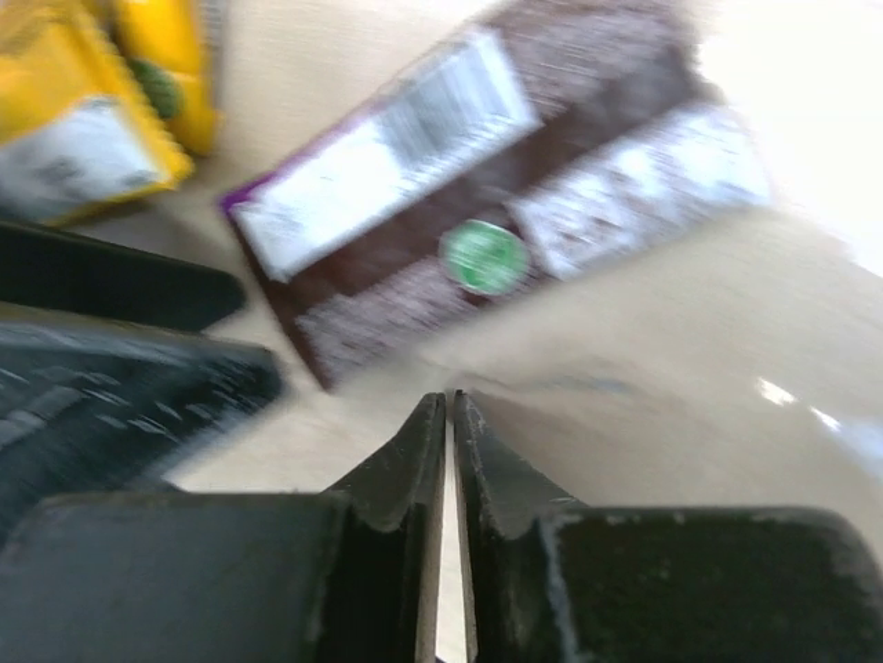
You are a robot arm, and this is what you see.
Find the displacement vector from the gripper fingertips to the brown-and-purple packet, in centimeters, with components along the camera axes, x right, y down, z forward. (2.2, -5.7, -4.2)
